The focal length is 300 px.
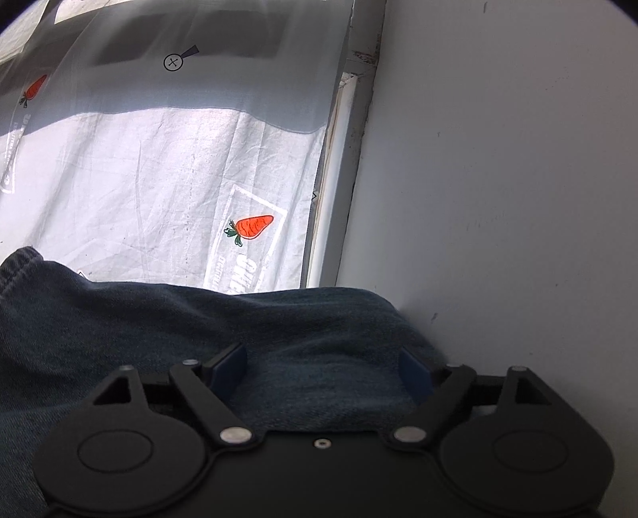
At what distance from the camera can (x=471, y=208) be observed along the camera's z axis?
16.8cm

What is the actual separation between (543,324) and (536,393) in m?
0.055

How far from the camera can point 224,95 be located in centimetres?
31.6

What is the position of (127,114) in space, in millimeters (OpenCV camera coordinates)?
(-273, -223, 295)

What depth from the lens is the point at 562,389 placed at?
91 mm

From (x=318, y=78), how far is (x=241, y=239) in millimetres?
244

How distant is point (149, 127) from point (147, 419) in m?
0.403

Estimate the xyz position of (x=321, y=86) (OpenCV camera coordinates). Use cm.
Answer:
(-0.6, -24.8, 33.0)

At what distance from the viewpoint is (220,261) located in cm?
41.1

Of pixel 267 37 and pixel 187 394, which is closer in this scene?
pixel 187 394

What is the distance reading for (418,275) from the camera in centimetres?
23.3

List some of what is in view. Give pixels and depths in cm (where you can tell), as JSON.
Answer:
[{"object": "jeans", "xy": [160, 327]}, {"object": "white wall", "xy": [499, 199], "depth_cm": 14.2}]

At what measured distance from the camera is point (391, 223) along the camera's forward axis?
0.290 m

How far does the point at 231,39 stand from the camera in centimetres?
28.1

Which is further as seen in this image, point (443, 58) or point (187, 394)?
point (443, 58)

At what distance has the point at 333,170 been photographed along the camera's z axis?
385mm

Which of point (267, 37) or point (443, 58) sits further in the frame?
point (267, 37)

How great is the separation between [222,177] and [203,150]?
4.7 centimetres
